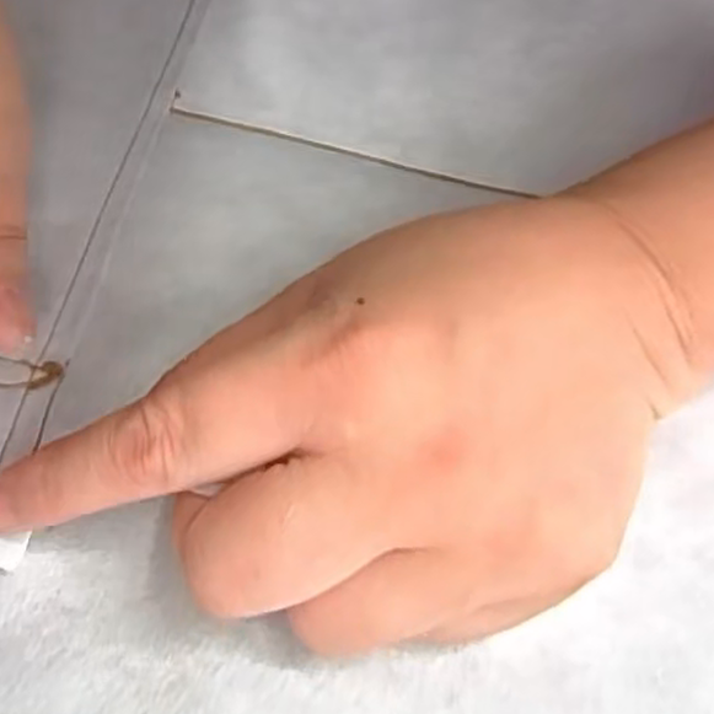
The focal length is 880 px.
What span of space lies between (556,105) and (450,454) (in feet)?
0.527

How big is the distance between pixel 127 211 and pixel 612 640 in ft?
0.504

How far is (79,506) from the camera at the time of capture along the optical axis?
6.73 inches

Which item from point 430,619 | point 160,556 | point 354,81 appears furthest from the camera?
point 354,81

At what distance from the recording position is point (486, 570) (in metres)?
0.170

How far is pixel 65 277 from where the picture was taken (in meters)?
0.218

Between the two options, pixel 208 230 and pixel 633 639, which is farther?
pixel 208 230

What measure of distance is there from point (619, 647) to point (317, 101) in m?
0.168

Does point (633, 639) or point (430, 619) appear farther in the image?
point (633, 639)

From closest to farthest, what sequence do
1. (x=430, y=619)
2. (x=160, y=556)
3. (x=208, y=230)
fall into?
1. (x=430, y=619)
2. (x=160, y=556)
3. (x=208, y=230)

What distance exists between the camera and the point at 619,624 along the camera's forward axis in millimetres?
206

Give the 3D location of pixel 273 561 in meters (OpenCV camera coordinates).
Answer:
(-0.016, 0.036, 0.158)

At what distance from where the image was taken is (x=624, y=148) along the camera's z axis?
0.272 metres

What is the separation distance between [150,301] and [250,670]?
92 mm

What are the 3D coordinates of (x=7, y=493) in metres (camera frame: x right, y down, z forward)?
(-0.073, 0.029, 0.176)

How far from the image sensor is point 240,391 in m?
0.163

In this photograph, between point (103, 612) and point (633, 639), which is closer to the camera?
point (103, 612)

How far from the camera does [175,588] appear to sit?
0.624 feet

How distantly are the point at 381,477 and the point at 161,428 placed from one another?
42 millimetres

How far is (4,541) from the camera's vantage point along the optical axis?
184 millimetres

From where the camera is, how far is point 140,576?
190 mm

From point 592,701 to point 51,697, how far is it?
0.110 meters

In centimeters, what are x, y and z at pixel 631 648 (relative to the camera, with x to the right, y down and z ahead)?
(5.6, 6.1, 20.4)
